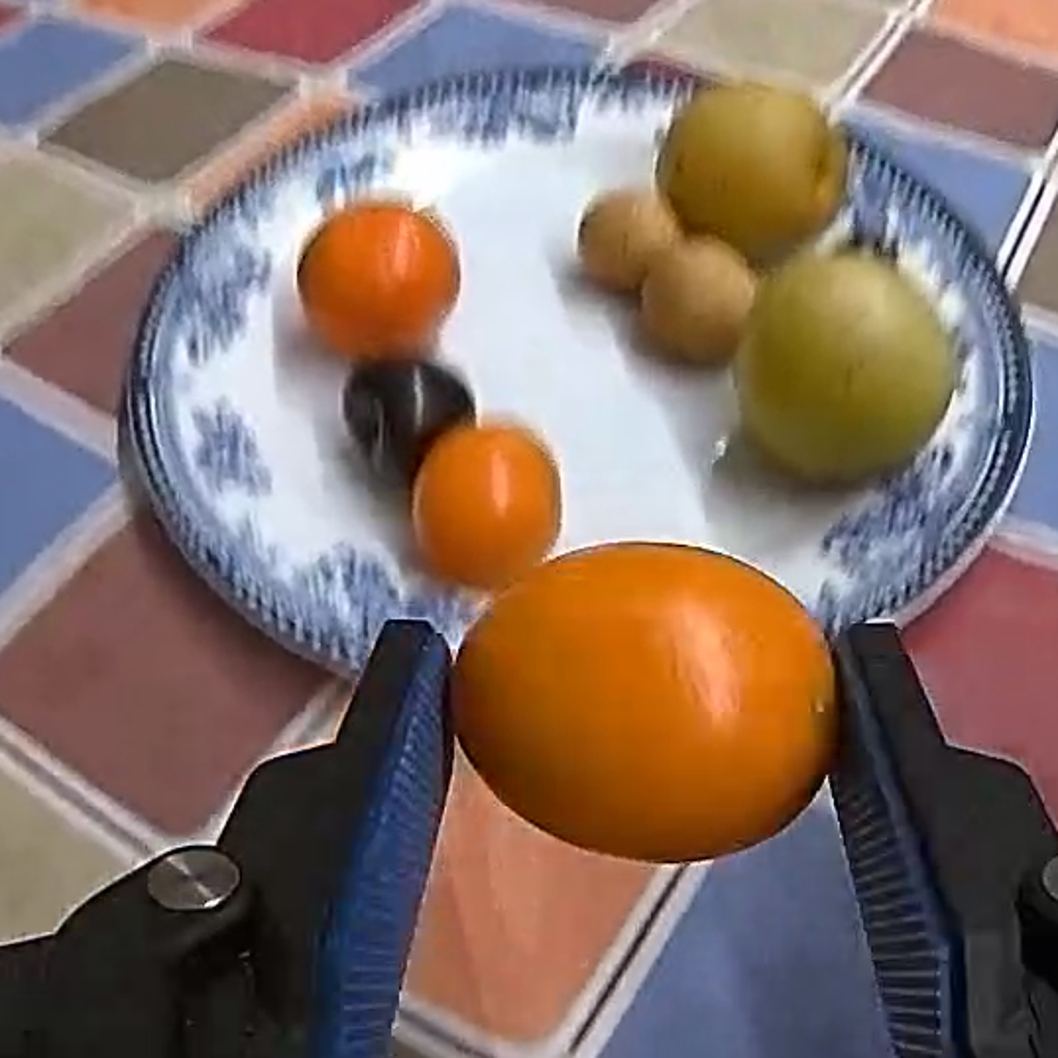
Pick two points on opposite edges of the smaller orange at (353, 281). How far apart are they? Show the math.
Actual size ≈ 3.8 cm
Edge pixels: (297, 281), (459, 281)
Size in the image = 459 − 297 = 162 px
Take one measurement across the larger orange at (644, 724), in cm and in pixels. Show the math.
Actual size ≈ 2.9 cm
Edge pixels: (644, 543), (644, 860)
Size in the image = 860 − 543 = 317 px
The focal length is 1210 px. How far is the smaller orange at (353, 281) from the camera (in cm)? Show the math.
Distance = focal length × actual size / size in the image = 1210 × 3.8 / 162 = 28.4 cm
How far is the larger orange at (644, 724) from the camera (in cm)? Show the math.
Distance = focal length × actual size / size in the image = 1210 × 2.9 / 317 = 11.1 cm
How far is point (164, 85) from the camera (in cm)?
39.3
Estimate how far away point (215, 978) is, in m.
0.070
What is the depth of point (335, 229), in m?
0.280
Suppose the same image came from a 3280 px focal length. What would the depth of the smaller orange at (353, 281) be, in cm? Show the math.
Distance = focal length × actual size / size in the image = 3280 × 3.8 / 162 = 76.9 cm
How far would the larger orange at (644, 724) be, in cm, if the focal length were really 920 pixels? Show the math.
Distance = focal length × actual size / size in the image = 920 × 2.9 / 317 = 8.4 cm
